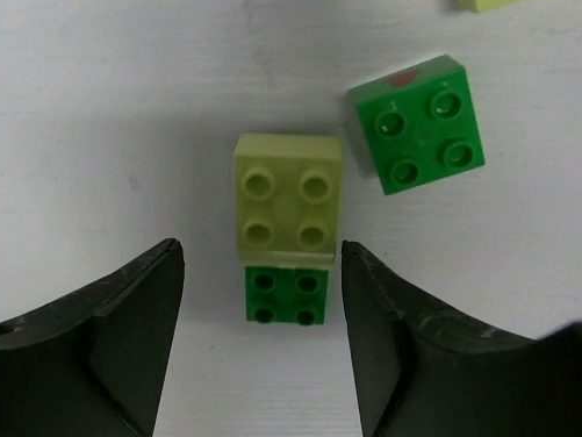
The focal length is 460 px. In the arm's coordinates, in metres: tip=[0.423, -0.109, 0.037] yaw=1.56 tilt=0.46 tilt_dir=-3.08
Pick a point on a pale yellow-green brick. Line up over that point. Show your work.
Pale yellow-green brick: at (288, 199)
Going straight down, the gripper lands at: (260, 250)
Offset right in the image ≈ 0.009 m
Offset up in the image ≈ 0.021 m
Image right, in the arm's axes = (cos(yaw), sin(yaw)) = (cos(1.56), sin(1.56)) = (0.011, 1.000)
Image up, in the arm's axes = (-sin(yaw), cos(yaw)) = (-1.000, 0.011)
Move = offset right × image right + offset up × image up = 0.009 × (0.011, 1.000) + 0.021 × (-1.000, 0.011) = (-0.021, 0.009) m
Target = tip + move = (0.423, -0.109) + (-0.021, 0.009) = (0.402, -0.100) m
Length of the move = √((-0.021)² + 0.009²) = 0.023 m
Lined up before the move (within 0.02 m)? 0.023 ≥ 0.02, so no
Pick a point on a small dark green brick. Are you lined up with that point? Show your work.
Small dark green brick: at (284, 293)
Going straight down, the gripper lands at: (260, 250)
Offset right in the image ≈ 0.007 m
Offset up in the image ≈ -0.027 m
Image right, in the arm's axes = (cos(yaw), sin(yaw)) = (cos(1.56), sin(1.56)) = (0.011, 1.000)
Image up, in the arm's axes = (-sin(yaw), cos(yaw)) = (-1.000, 0.011)
Move = offset right × image right + offset up × image up = 0.007 × (0.011, 1.000) + (-0.027) × (-1.000, 0.011) = (0.027, 0.007) m
Target = tip + move = (0.423, -0.109) + (0.027, 0.007) = (0.450, -0.102) m
Length of the move = √(0.027² + 0.007²) = 0.028 m
Lined up (within 0.02 m)? 0.028 ≥ 0.02, so no
